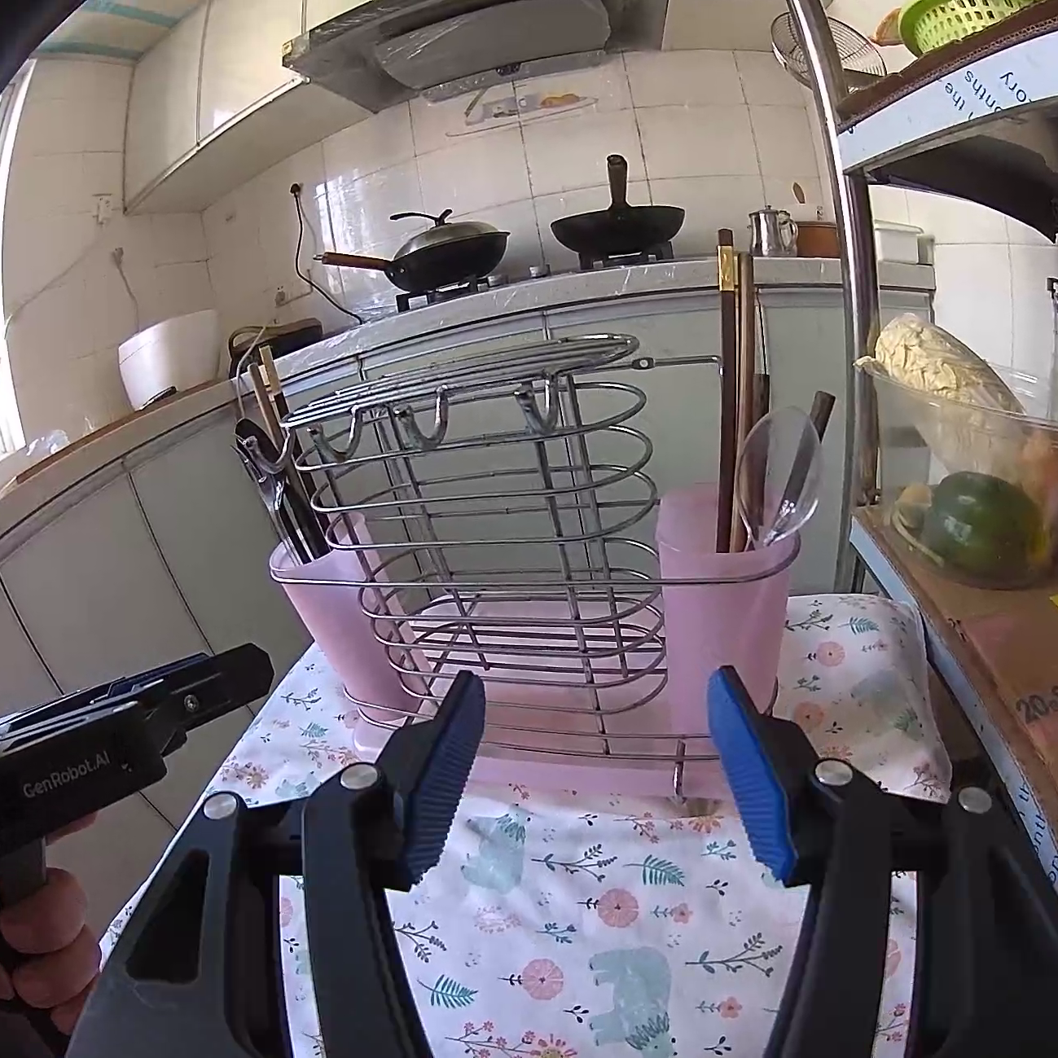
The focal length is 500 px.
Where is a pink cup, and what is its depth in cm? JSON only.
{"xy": [714, 625], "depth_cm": 19.4}
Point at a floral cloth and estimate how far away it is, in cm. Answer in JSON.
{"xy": [569, 924], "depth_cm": 20.3}
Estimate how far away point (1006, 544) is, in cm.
30.2
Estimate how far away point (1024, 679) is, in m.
0.23
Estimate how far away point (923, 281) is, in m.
0.72
